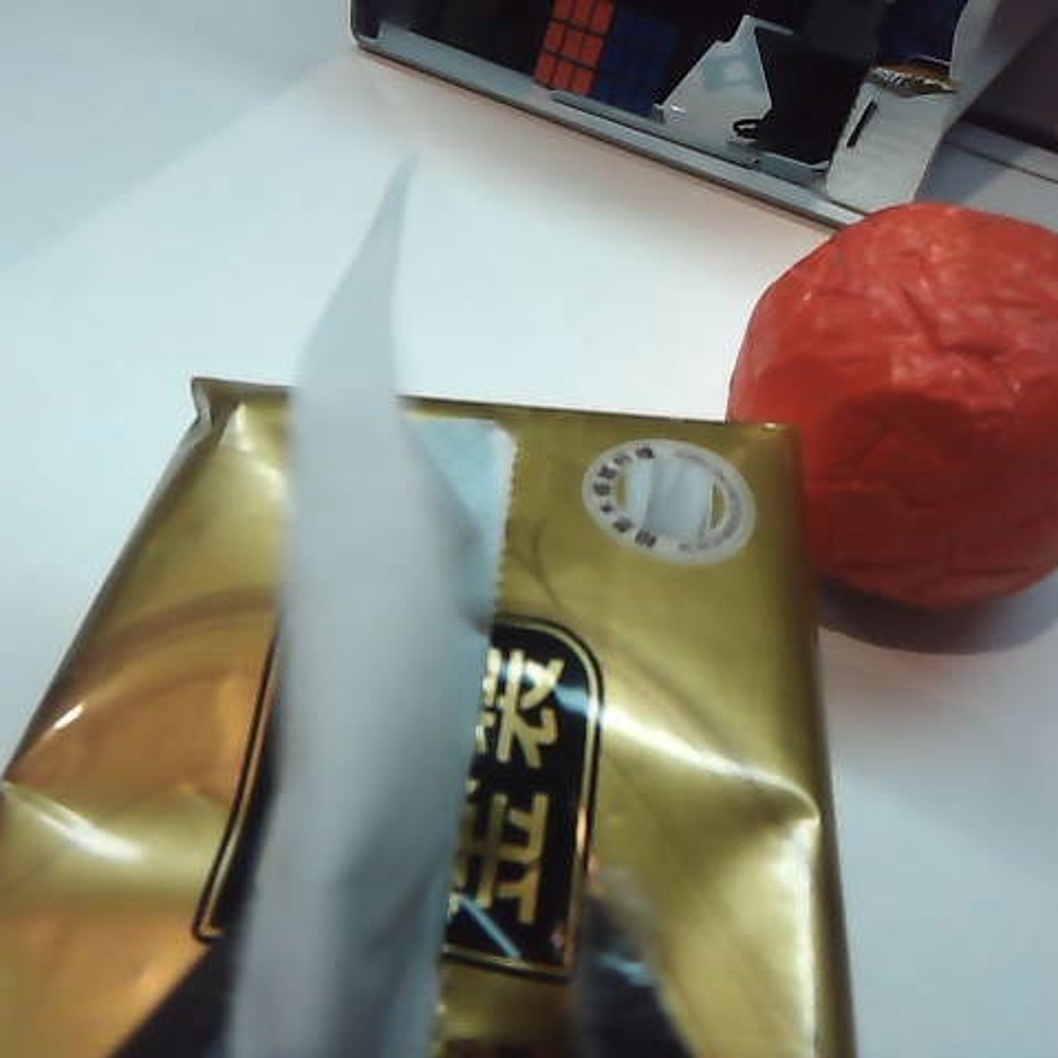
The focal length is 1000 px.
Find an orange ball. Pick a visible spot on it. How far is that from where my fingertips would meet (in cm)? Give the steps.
Where the fingertips would meet: pixel (430, 916), depth ≈ 9.6 cm
Orange ball: pixel (955, 358), depth ≈ 15.8 cm
Ahead = object depth - fingertip depth = 15.8 - 9.6 = 6.2 cm
Right of the fingertips ≈ 7.7 cm
Down from the fingertips ≈ -6.4 cm
Straight-line distance = sqrt(ahead^2 + right^2 + down^2) = sqrt(6.2^2 + 7.7^2 + (-6.4)^2) = 11.8 cm
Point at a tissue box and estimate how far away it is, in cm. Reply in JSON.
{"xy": [646, 893], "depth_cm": 10.6}
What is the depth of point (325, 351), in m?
0.248
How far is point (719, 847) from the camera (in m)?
0.111
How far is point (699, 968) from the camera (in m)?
0.103
